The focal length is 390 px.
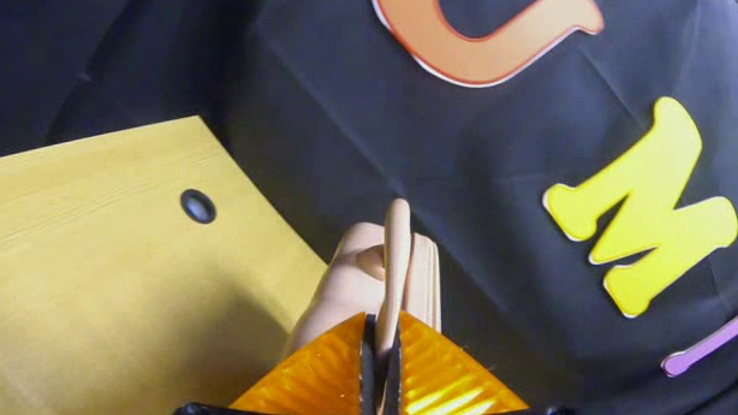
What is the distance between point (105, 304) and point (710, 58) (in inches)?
34.09

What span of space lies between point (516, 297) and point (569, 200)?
0.195m

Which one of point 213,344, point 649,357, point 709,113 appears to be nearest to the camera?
point 213,344

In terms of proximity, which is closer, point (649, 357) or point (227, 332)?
point (227, 332)

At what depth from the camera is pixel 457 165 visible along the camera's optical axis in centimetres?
51.4

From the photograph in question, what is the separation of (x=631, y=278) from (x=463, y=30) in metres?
0.524

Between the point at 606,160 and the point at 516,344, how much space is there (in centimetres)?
38.5

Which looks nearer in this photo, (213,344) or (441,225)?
(213,344)

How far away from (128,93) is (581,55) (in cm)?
73.4

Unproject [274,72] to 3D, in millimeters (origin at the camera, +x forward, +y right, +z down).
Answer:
(499, -136, -211)

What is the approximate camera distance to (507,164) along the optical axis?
1.643 ft

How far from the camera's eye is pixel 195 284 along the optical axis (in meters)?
0.389

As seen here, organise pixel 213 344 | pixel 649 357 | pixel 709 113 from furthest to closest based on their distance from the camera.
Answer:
pixel 649 357 > pixel 709 113 > pixel 213 344

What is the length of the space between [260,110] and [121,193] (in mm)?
244

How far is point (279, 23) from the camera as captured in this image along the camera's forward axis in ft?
1.534

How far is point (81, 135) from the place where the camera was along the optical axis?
0.578 m

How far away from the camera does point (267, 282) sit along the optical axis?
1.595 ft

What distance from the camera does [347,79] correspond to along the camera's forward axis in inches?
19.30

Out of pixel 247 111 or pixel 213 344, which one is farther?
pixel 247 111

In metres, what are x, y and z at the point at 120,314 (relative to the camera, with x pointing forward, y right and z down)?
(0.287, -0.225, 0.119)

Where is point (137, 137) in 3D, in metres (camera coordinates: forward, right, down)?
(0.446, -0.315, -0.095)

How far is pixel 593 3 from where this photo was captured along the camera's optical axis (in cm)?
40.3

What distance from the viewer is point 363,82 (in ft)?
1.605
